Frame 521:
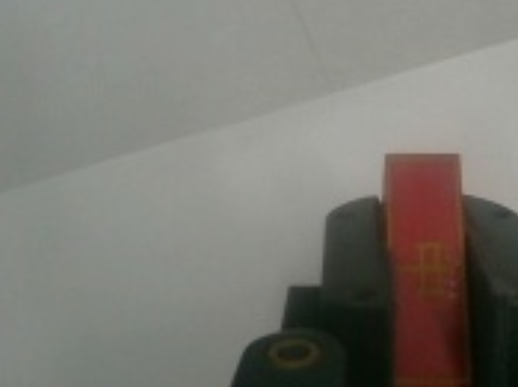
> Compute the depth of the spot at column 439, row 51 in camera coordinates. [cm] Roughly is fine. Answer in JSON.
{"answer_cm": 15}
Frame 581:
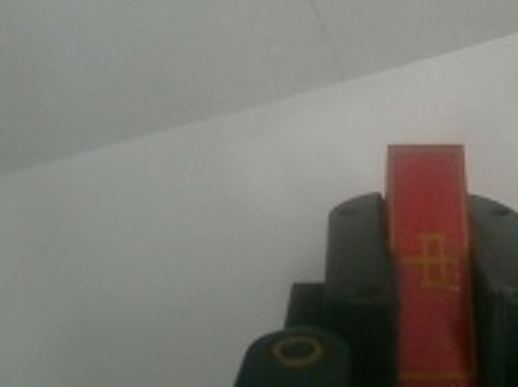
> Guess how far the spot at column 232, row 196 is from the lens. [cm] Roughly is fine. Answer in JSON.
{"answer_cm": 14}
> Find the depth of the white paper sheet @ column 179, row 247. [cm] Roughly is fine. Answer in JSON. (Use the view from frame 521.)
{"answer_cm": 14}
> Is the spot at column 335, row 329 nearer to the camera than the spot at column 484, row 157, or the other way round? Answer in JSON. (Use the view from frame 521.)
{"answer": "spot at column 335, row 329"}
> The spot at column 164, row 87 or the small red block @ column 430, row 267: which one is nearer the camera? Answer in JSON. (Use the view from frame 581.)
{"answer": "small red block @ column 430, row 267"}
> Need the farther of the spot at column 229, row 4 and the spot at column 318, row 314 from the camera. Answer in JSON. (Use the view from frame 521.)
{"answer": "spot at column 229, row 4"}
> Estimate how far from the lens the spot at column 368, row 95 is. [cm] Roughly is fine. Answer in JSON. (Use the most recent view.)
{"answer_cm": 14}
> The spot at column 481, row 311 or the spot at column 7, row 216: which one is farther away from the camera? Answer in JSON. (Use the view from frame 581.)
{"answer": "spot at column 7, row 216"}
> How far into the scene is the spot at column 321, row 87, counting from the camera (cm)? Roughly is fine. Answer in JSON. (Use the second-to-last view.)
{"answer_cm": 15}
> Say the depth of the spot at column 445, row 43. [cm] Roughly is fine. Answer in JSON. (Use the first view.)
{"answer_cm": 15}
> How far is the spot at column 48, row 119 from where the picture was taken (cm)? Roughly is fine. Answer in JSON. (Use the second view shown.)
{"answer_cm": 15}
